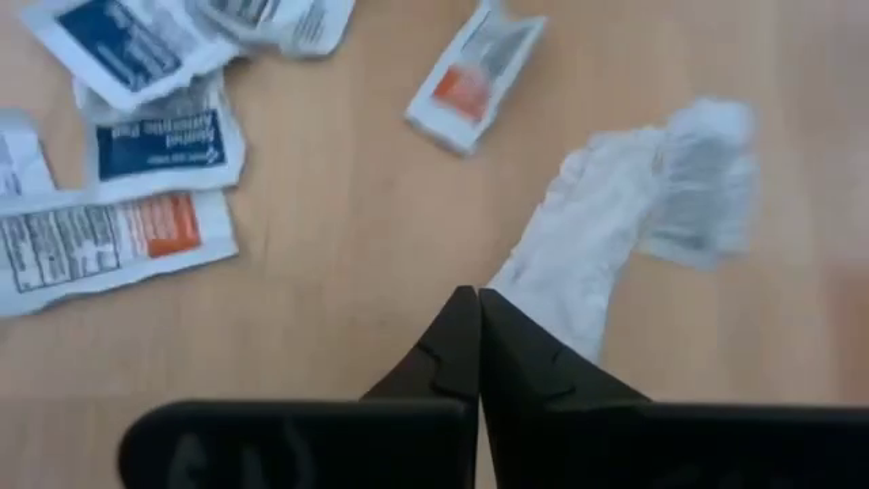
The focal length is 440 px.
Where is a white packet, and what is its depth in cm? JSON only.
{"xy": [471, 79], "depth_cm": 16.3}
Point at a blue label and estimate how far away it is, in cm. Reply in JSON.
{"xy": [150, 144], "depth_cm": 13.6}
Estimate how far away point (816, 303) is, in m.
0.18
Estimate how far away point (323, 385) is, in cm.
13.6
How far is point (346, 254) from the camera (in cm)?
14.5
